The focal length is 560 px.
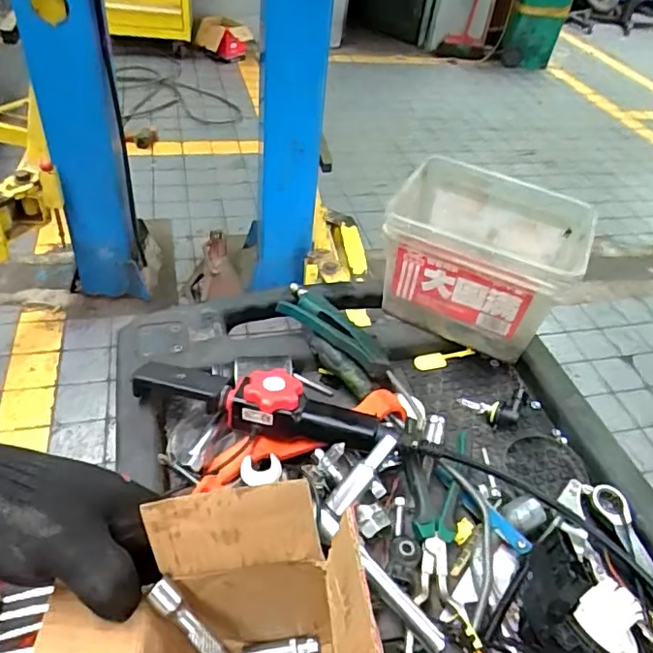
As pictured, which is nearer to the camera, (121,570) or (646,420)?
(121,570)

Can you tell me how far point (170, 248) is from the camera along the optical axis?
236.7 cm

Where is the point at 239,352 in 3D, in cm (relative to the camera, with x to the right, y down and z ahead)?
(-9.0, 2.7, 57.7)

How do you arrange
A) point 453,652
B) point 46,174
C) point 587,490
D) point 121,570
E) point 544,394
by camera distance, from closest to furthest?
point 121,570
point 453,652
point 587,490
point 544,394
point 46,174

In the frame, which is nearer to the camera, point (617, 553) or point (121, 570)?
point (121, 570)

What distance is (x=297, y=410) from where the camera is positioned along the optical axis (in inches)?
19.52

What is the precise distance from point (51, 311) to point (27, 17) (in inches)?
37.87

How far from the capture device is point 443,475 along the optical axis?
520mm

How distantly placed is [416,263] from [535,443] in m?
0.221

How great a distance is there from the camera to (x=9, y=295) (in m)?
2.093

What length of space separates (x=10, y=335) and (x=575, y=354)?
6.753 feet

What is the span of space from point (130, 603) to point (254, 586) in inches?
2.80

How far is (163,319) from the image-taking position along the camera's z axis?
24.18 inches

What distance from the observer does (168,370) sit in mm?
530

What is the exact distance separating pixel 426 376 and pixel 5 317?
1.884 metres

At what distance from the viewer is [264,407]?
18.87 inches

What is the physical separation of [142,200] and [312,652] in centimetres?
269.8

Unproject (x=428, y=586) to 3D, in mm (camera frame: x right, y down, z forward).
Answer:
(80, 204, 436)

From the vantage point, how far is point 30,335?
1.970m

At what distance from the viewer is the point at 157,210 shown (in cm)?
274.5

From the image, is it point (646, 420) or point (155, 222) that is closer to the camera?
point (646, 420)

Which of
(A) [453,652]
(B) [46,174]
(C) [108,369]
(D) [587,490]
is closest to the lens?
(A) [453,652]

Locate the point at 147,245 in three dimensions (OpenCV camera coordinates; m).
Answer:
(-0.728, -0.330, 2.268)
